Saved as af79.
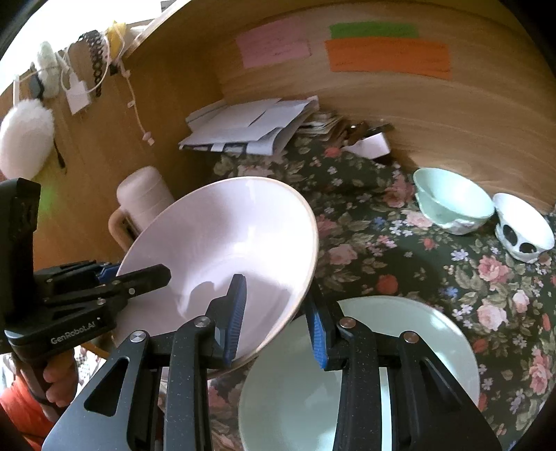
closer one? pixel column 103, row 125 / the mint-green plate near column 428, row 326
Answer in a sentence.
Between pixel column 103, row 125 and the mint-green plate near column 428, row 326, the one more in the foreground is the mint-green plate near column 428, row 326.
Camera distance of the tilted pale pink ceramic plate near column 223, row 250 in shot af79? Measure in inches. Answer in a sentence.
The camera's distance to the tilted pale pink ceramic plate near column 223, row 250 in shot af79 comes out to 7.1 inches.
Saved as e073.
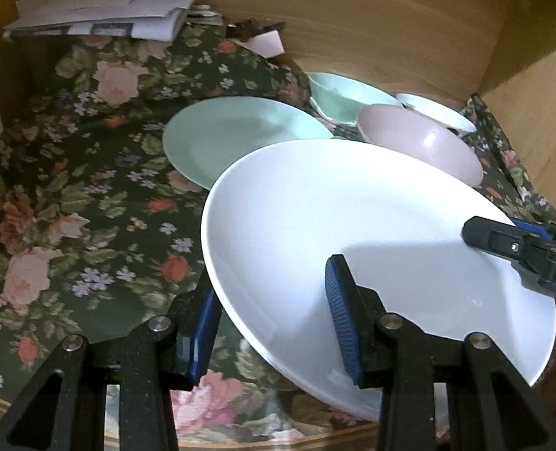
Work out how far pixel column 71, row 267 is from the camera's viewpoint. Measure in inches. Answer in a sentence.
The camera sees pixel column 71, row 267 at a depth of 6.9 inches.
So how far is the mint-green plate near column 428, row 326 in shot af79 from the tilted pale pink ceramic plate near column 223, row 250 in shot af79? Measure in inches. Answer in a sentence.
The mint-green plate near column 428, row 326 in shot af79 and the tilted pale pink ceramic plate near column 223, row 250 in shot af79 are 7.6 inches apart.
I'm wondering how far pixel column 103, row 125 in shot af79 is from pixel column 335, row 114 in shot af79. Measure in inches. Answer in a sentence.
The real-world distance between pixel column 335, row 114 in shot af79 and pixel column 103, row 125 in shot af79 is approximately 15.8 inches.
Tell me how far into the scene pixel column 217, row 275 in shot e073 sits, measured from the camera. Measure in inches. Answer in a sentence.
Pixel column 217, row 275 in shot e073 appears at a camera distance of 4.1 inches.
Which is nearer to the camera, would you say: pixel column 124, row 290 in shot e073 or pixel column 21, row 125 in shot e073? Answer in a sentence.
In the depth comparison of pixel column 124, row 290 in shot e073 and pixel column 21, row 125 in shot e073, the closer one is pixel column 124, row 290 in shot e073.
